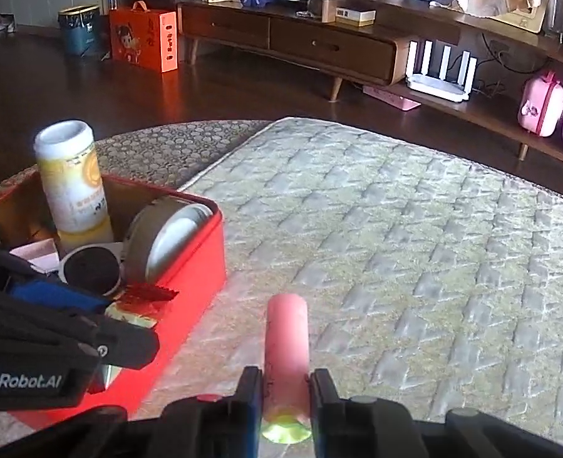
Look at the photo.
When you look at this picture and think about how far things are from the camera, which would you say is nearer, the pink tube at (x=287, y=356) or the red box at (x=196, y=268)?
pink tube
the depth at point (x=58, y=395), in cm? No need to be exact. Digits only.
11
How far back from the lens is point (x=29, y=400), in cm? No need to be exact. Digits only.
10
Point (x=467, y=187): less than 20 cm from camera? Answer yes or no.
no
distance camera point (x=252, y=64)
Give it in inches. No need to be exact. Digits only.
87
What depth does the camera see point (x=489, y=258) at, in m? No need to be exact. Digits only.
0.38
